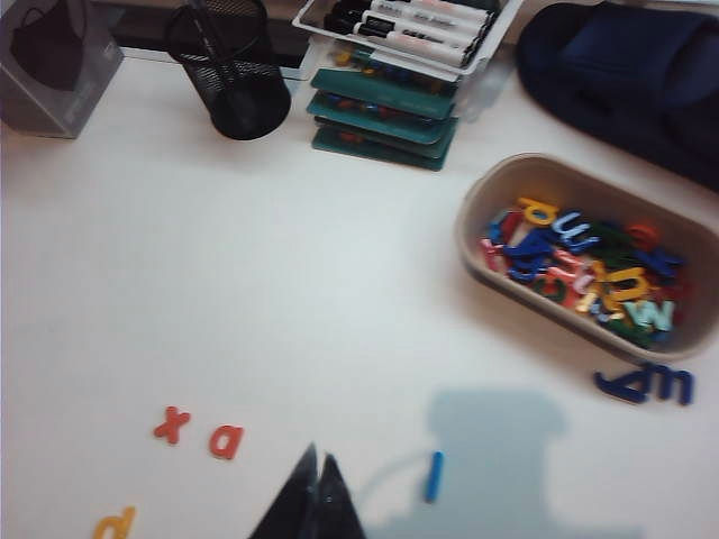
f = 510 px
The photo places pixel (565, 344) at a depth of 39 centimetres.
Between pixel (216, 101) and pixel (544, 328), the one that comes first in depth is pixel (544, 328).
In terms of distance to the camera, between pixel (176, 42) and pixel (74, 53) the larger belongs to pixel (74, 53).
